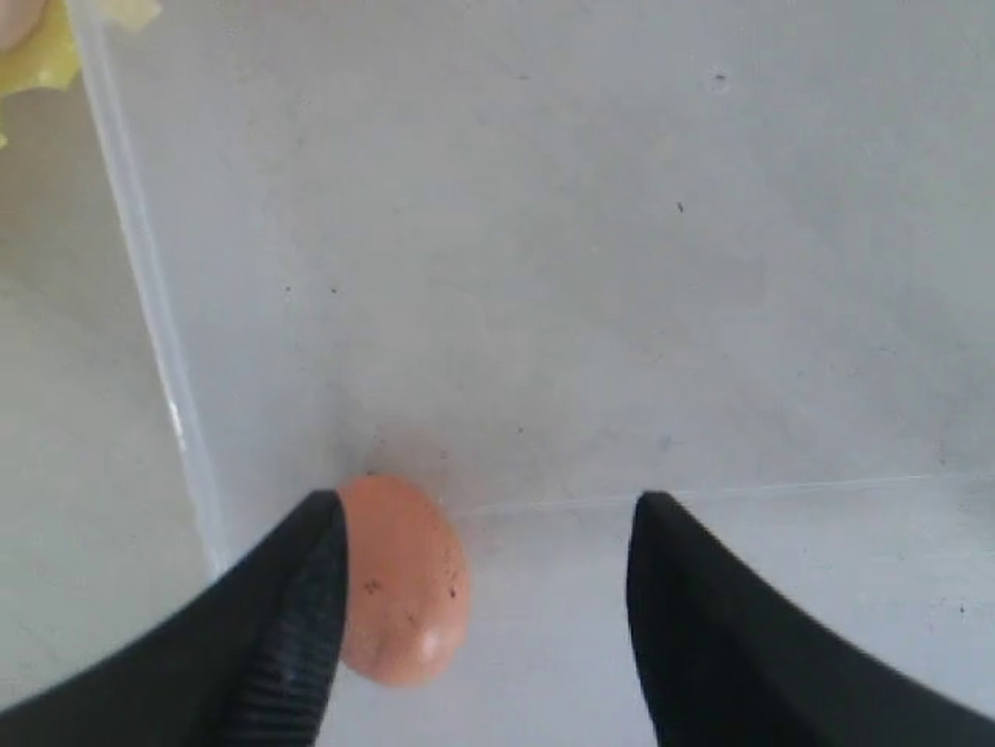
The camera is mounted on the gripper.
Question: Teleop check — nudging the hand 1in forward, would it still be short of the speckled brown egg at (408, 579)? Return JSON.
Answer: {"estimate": true}

